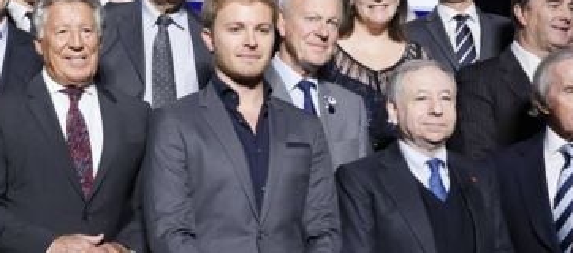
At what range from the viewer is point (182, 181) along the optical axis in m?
2.99

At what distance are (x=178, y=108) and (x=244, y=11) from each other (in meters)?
0.31

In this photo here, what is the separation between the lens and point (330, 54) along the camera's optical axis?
359cm

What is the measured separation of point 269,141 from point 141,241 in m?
0.45

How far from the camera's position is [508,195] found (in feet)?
11.4

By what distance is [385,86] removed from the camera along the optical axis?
3776 millimetres

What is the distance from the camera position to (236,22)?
10.3 feet

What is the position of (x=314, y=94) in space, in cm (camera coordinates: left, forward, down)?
(-8, 353, -10)

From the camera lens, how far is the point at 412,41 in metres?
4.11

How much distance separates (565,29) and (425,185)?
42.1 inches

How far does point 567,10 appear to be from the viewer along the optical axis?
13.3 feet

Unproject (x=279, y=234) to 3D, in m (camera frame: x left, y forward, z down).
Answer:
(0.02, 2.98, 0.27)

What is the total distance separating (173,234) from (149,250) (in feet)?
0.88

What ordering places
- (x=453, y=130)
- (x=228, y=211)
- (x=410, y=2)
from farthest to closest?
(x=410, y=2)
(x=453, y=130)
(x=228, y=211)

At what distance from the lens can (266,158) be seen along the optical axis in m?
3.06

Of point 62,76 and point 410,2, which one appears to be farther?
point 410,2

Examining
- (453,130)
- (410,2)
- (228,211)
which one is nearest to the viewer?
(228,211)

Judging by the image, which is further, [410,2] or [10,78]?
[410,2]

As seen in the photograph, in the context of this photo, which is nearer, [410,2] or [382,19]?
[382,19]

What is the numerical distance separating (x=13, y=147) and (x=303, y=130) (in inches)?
30.3

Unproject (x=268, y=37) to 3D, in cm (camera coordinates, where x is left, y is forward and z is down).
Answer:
(5, 315, -23)

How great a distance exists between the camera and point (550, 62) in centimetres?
361

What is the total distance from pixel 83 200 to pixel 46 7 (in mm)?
571
